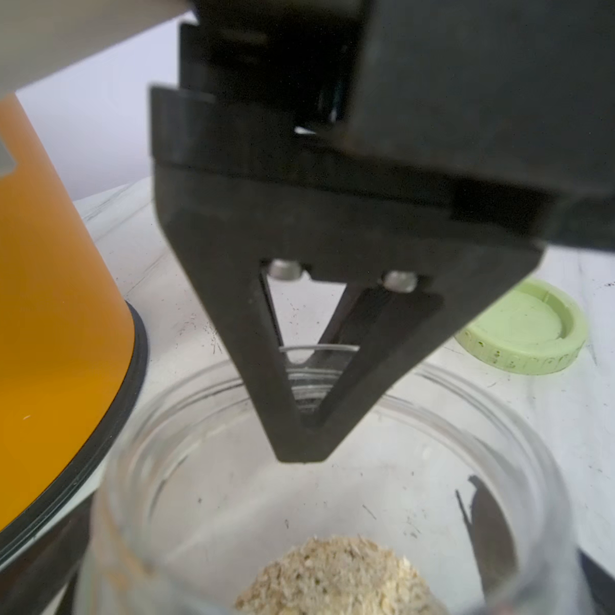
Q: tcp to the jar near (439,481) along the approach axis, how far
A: about 5.0 centimeters
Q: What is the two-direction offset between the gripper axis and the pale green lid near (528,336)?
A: right: 14.1 centimeters / down: 2.9 centimeters
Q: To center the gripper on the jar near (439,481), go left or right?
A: right
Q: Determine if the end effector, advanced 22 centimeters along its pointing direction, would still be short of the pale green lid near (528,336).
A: no
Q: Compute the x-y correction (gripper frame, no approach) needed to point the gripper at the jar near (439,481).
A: right: 6.4 centimeters / down: 6.0 centimeters
